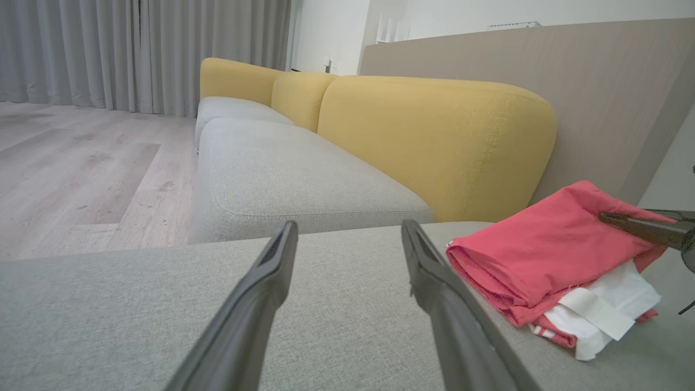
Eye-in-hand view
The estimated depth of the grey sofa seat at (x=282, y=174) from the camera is 0.616 m.
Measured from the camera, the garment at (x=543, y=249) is 0.302 m away.
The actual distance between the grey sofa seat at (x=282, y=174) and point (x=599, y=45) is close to 0.894 m.
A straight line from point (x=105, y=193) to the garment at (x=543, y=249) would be 1.484 m long.
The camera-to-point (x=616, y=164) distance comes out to 0.645 m.
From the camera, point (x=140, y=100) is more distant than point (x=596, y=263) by 2.474 m.
